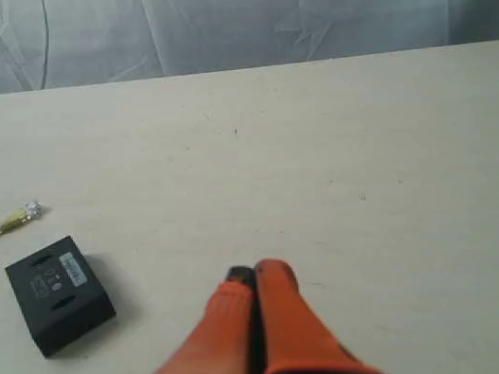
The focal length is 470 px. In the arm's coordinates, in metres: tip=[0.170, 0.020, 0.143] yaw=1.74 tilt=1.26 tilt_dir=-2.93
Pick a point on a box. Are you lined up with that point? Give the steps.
Box: at (59, 294)
Going straight down, the gripper lands: below the picture
Gap right in the picture ≈ -0.151 m
Gap up in the picture ≈ 0.132 m
Picture right, in the arm's axes = (cos(yaw), sin(yaw)) = (cos(1.74), sin(1.74)) = (-0.168, 0.986)
Picture up, in the arm's axes = (-sin(yaw), cos(yaw)) = (-0.986, -0.168)
Move = gap right × picture right + gap up × picture up = -0.151 × (-0.168, 0.986) + 0.132 × (-0.986, -0.168) = (-0.105, -0.171) m
New position = tip + move = (0.170, 0.020) + (-0.105, -0.171) = (0.065, -0.151) m
Distance to move = √((-0.105)² + (-0.171)²) = 0.201 m
Lined up (within 0.02 m)? 0.201 ≥ 0.02, so no
